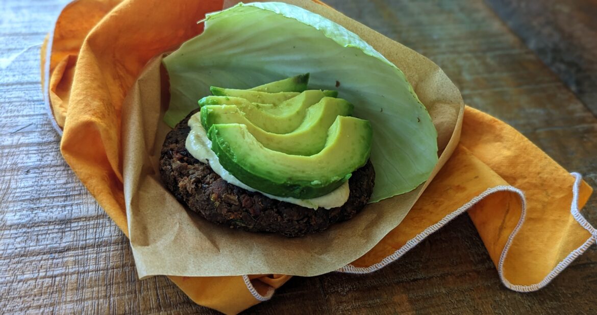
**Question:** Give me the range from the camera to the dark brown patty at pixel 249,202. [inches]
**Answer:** About 11.8 in

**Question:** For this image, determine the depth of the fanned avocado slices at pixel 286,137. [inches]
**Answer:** About 11.9 in

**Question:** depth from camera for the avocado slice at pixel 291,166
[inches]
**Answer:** About 11.4 in

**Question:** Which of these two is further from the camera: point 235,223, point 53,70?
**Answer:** Point 53,70

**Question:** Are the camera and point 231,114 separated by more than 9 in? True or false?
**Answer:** True

